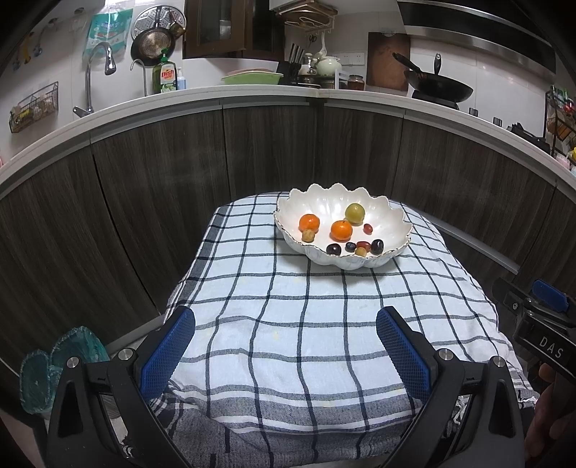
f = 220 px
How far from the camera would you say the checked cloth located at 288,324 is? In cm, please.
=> About 29.6 cm from the camera.
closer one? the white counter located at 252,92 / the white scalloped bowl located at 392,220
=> The white scalloped bowl sits closer.
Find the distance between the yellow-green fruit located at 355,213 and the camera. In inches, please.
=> Close to 19.0 in.
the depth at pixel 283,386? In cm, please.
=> That's 21.9 cm.
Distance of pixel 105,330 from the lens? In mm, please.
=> Roughly 558 mm.
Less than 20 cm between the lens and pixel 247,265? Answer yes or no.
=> no
